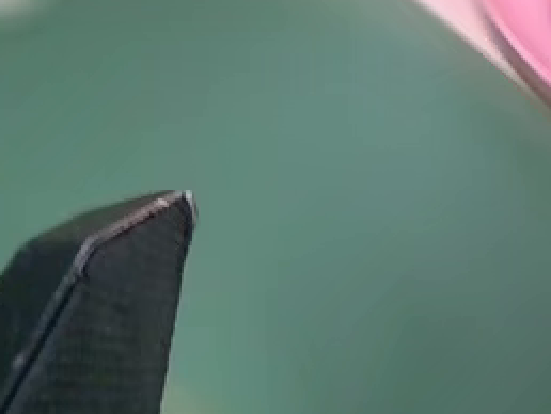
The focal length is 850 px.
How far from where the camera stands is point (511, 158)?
0.786 feet

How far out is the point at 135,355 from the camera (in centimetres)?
8.6

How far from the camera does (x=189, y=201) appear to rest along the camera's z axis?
0.336ft

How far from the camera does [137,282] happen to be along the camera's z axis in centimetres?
8.7
